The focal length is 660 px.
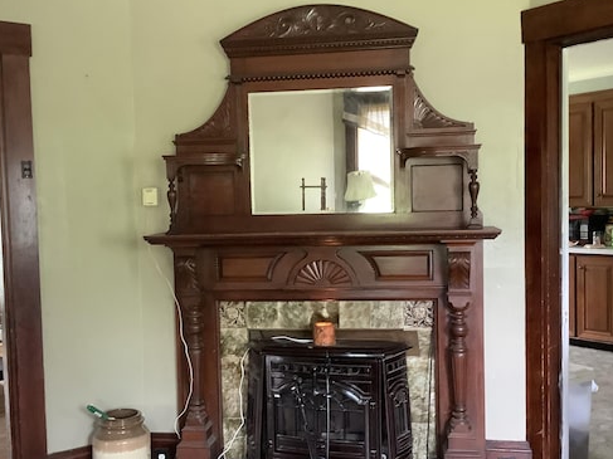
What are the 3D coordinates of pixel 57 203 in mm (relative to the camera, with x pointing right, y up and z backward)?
(-1130, 120, -2967)

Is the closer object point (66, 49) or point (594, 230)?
point (66, 49)

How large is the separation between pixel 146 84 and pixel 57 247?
2.83ft

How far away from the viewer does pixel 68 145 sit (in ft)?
9.80

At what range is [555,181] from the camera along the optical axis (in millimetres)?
2902

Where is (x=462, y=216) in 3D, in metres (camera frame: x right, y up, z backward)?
(0.68, 0.05, -2.87)

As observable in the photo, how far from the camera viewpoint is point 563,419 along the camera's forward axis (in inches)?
116

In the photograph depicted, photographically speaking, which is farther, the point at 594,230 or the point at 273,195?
the point at 594,230

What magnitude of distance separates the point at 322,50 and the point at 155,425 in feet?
6.35

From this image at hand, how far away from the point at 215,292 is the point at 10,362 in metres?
0.95

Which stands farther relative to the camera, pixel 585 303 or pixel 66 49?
pixel 585 303

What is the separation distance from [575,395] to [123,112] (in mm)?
2612

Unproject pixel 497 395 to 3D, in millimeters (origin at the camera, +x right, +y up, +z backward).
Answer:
(862, -749, -2961)

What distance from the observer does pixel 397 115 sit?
2.90 m

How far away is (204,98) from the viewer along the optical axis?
306cm

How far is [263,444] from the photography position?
9.56 feet

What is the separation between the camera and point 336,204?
116 inches

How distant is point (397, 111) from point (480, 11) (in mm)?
565

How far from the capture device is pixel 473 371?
2.92 meters

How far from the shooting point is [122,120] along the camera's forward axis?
10.2ft

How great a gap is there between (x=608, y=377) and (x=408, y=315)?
2.73 meters
